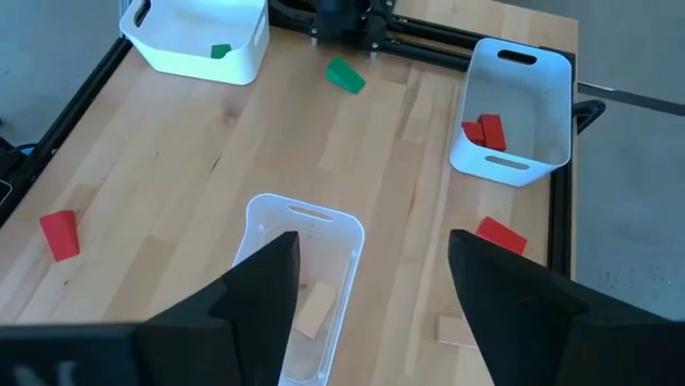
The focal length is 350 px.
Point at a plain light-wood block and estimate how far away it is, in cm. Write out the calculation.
Position in the image: (310, 317)
Endpoints: (303, 332), (328, 284)
Size in pixels = sqrt((328 - 303)^2 + (332 - 284)^2) = 54 px
Real size: about 6.3 cm
Distance from the camera = focal length * real size / size in pixels = 350 * 6.3 / 54 = 40.8 cm
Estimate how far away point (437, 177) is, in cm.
51.2
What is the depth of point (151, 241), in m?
0.457
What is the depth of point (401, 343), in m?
0.419
